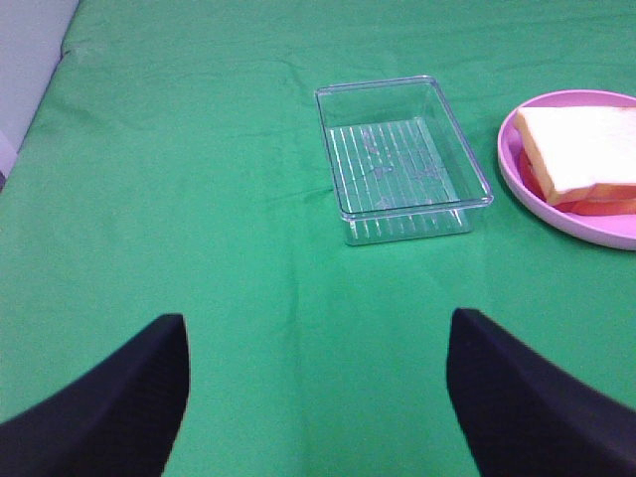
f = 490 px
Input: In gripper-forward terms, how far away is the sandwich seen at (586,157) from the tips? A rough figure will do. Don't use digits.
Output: three hundred thirty-five millimetres
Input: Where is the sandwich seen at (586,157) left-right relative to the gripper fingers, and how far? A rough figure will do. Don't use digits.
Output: right: two hundred fifty-one millimetres
